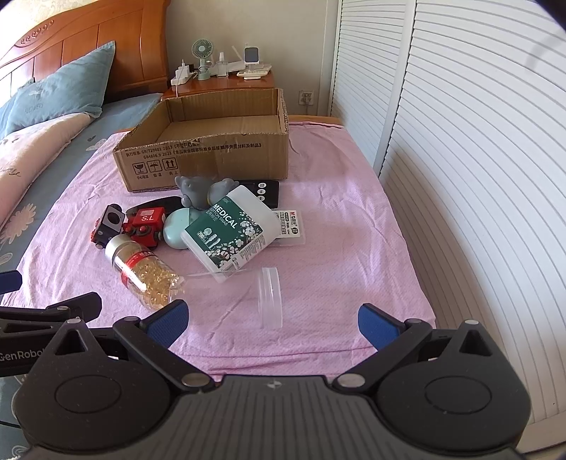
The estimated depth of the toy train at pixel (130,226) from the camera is 279 millimetres.
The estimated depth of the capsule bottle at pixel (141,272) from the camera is 218 millimetres.
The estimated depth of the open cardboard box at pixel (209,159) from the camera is 333 millimetres.
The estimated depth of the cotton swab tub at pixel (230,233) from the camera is 243 millimetres.
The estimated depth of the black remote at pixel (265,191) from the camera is 347 millimetres.
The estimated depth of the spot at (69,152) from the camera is 665 millimetres.
